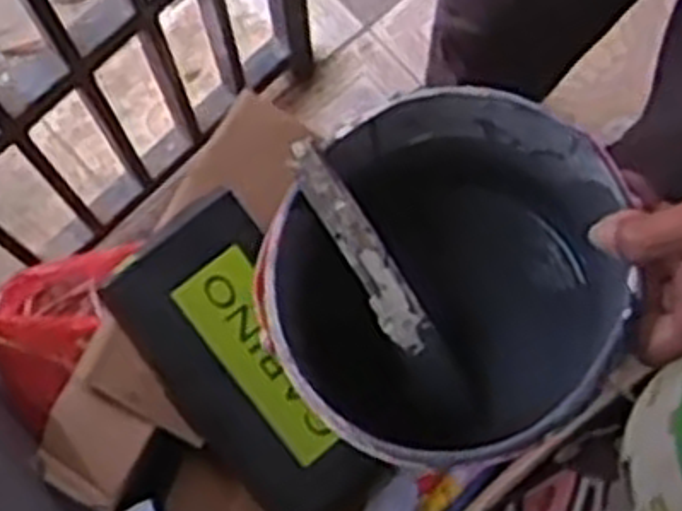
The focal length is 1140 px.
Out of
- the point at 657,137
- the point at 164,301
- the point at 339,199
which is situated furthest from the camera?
the point at 164,301

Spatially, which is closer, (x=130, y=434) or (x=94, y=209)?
(x=130, y=434)

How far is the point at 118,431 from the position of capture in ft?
3.626

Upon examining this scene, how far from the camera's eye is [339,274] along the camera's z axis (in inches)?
23.45

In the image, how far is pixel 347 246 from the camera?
57.9 cm

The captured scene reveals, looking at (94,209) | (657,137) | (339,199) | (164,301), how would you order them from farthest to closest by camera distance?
(94,209), (164,301), (657,137), (339,199)

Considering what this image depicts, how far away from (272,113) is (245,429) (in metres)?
0.309

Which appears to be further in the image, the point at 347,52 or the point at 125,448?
the point at 347,52

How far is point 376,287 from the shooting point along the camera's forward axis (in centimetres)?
60.0

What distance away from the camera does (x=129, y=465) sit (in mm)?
1098

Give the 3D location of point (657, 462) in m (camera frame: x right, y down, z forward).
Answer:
(0.260, 0.170, 0.937)

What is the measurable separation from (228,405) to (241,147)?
25.1cm

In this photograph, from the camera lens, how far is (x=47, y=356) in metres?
1.175

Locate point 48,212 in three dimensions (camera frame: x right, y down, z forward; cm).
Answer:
(-38.4, -5.6, 150.1)

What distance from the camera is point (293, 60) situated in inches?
54.44

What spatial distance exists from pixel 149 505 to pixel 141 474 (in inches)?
1.54

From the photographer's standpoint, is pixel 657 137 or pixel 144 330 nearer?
pixel 657 137

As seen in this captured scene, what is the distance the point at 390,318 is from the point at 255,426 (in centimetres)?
45.0

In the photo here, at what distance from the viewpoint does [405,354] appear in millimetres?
626

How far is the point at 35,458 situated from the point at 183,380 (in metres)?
0.191

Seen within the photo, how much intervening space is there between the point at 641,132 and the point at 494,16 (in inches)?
5.72

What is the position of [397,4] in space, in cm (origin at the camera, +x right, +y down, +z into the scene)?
(7.6, -34.0, 154.8)

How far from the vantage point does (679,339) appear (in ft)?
1.742
